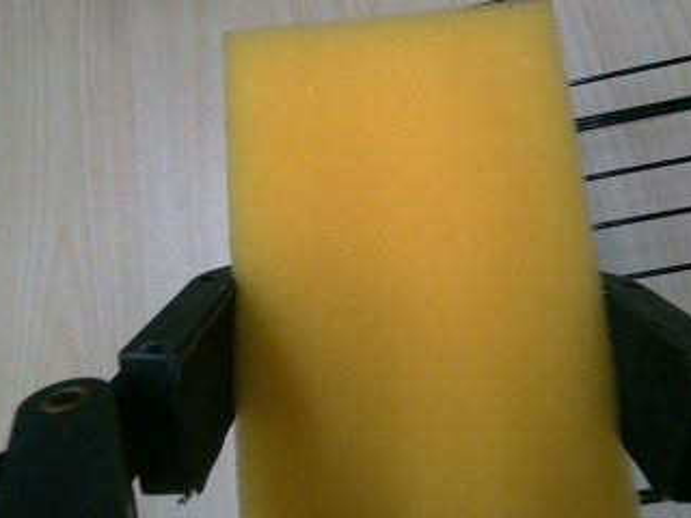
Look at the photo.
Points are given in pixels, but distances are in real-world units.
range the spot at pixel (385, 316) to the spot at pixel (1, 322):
20.8 cm.
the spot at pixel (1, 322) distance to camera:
20.9 cm.
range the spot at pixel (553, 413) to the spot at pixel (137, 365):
6.0 cm.
